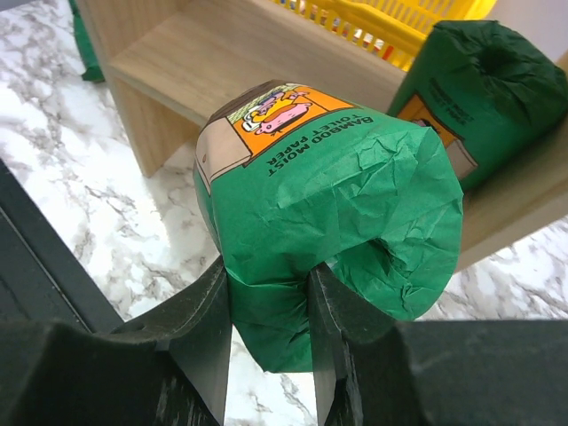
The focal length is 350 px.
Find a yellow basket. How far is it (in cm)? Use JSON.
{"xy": [391, 28], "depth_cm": 39.7}
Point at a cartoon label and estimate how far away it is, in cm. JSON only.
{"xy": [414, 111], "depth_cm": 26.9}
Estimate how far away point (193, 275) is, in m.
0.474
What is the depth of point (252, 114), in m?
0.162
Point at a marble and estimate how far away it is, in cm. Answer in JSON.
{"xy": [133, 228], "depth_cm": 49.0}
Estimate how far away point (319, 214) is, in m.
0.111
